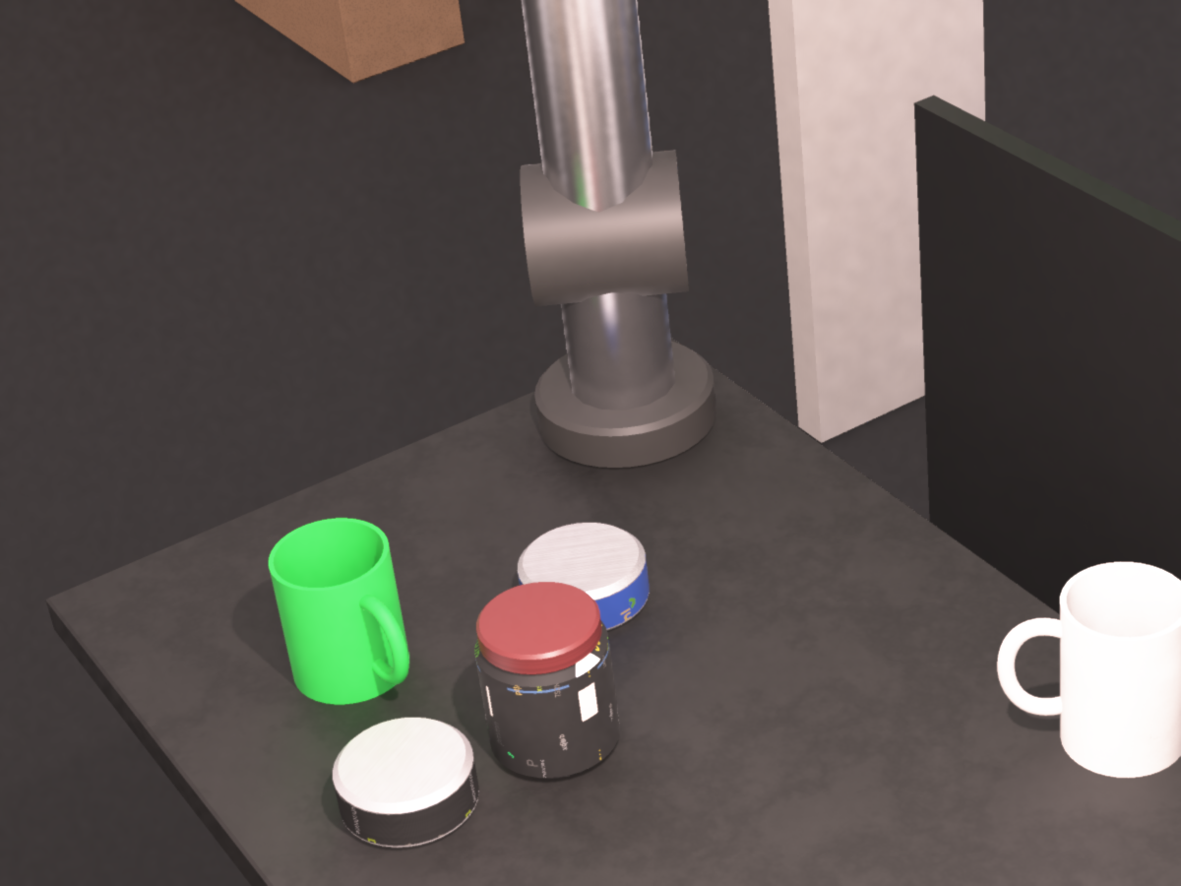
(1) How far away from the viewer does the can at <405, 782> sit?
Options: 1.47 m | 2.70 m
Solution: 1.47 m
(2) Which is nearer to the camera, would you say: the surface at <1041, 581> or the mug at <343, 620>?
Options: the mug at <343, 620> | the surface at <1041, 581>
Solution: the mug at <343, 620>
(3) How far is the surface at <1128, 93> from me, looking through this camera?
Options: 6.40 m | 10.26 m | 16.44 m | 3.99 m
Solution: 3.99 m
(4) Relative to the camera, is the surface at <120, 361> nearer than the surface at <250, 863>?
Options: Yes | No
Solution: No
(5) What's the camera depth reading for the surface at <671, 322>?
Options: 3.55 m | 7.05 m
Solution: 3.55 m
